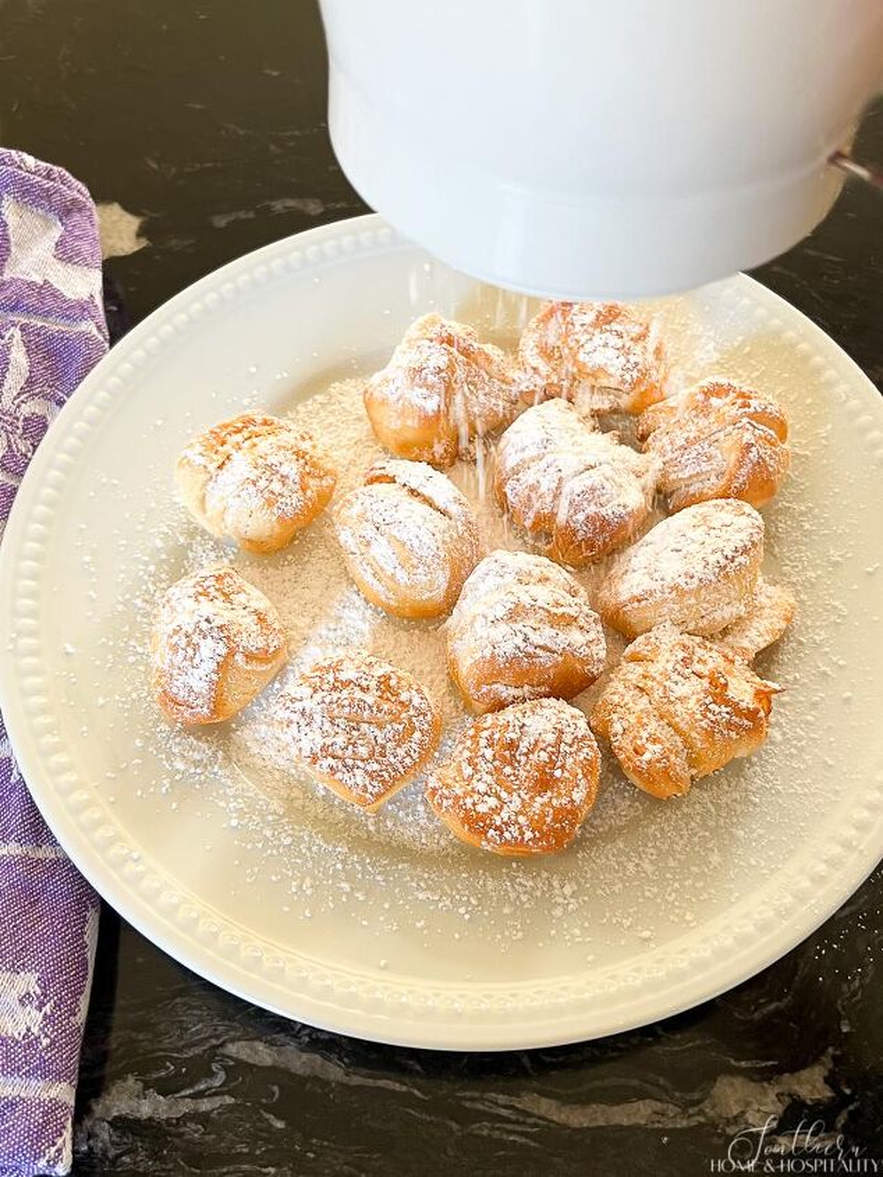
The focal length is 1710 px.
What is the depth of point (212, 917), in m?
0.508
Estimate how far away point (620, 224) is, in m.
0.376
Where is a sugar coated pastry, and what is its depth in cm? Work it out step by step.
Position in the image: (680, 711)
Opposite edges: (596, 733), (775, 684)
Size in pixels = √((775 - 596)² + (733 - 684)²) = 186 px
Real size ≈ 5.7 cm
Depth = focal length · real size / size in pixels = 1710 · 5.7 / 186 = 52.4 cm
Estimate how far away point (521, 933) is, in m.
0.511
